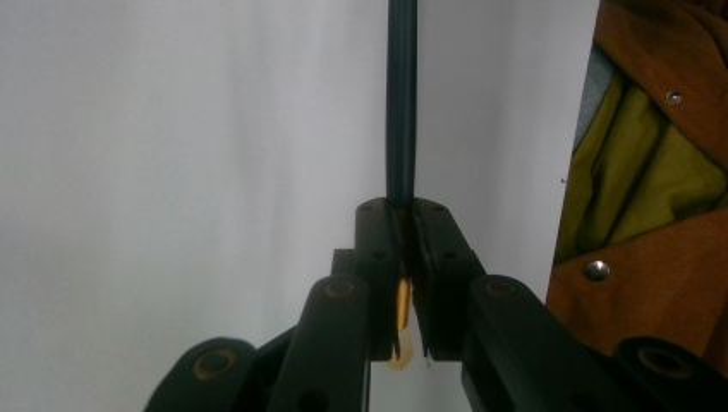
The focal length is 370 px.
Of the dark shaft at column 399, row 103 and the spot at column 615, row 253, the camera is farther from the spot at column 615, row 253.
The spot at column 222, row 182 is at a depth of 167 mm.
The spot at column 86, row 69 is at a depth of 159 mm.
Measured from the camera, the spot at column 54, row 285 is 159 mm away.
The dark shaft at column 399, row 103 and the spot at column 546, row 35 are 122 mm apart.
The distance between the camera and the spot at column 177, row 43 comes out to 164 mm.
